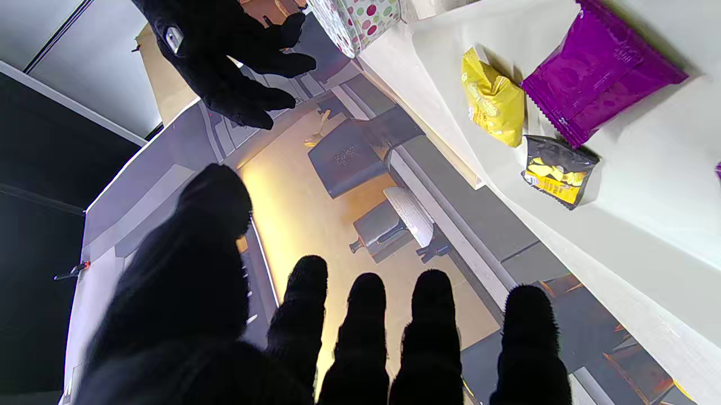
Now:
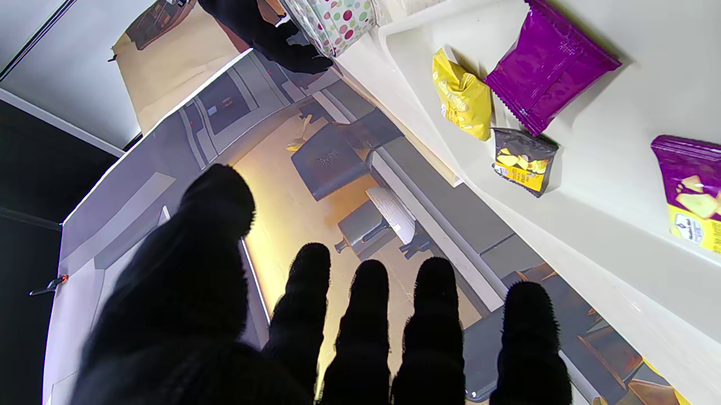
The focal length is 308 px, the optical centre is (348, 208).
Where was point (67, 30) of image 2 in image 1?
[93, 20]
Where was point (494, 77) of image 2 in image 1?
[532, 82]
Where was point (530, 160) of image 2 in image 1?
[566, 171]
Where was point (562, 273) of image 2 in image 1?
[589, 285]
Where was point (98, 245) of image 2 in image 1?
[119, 234]
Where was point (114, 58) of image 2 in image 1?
[137, 49]
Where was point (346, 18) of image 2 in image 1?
[369, 13]
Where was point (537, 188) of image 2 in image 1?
[571, 200]
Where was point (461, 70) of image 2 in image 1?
[494, 72]
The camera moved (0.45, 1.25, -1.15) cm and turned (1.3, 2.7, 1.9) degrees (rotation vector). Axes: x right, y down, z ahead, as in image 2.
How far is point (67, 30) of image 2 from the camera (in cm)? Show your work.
In image 1: (93, 20)
Lens distortion: small
Corrected for the turn = (93, 20) rotated by (-1.3, -2.7, -1.9) degrees = (65, 31)
Parallax in x = 65 - 67 = -2 px, too small to triangulate
Estimated depth ≈ 203.1 cm
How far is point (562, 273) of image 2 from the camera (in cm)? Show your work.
In image 1: (589, 285)
Lens distortion: small
Corrected for the turn = (589, 285) rotated by (-1.3, -2.7, -1.9) degrees = (570, 282)
Parallax in y = 282 - 273 = 9 px, too small to triangulate
Estimated depth ≈ 44.2 cm
